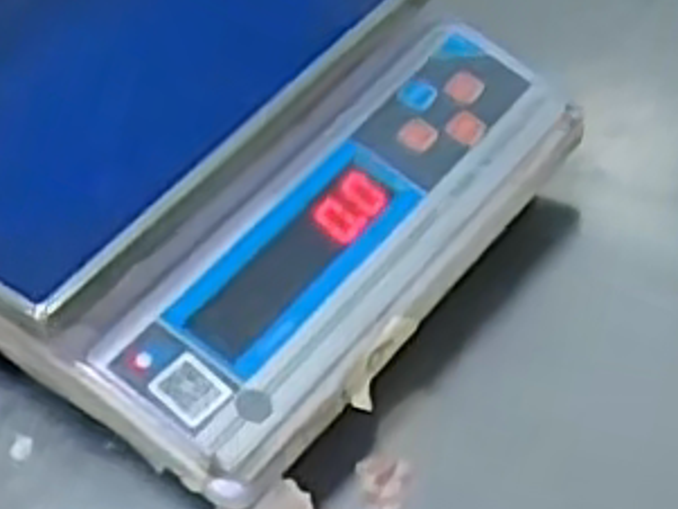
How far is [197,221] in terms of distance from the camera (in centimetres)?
61.8

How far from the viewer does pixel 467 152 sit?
2.233ft

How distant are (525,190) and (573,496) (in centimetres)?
26.7

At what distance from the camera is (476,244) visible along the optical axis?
65.0cm

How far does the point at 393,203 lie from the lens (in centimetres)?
65.6

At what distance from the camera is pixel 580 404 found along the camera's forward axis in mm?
827

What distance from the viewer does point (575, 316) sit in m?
0.80

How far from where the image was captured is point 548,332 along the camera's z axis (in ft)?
2.63

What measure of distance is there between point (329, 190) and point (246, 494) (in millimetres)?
161

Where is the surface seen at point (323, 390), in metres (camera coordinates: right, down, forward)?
(-0.006, 0.062, 0.603)

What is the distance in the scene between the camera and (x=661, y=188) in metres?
0.75

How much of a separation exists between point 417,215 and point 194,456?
16.6 cm

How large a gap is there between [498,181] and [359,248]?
8.6cm

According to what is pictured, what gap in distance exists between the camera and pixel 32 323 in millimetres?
588

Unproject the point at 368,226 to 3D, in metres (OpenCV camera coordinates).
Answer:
(0.015, -0.014, 0.648)

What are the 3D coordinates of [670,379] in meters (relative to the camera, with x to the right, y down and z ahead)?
(0.212, 0.080, 0.829)

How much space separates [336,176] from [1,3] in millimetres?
193
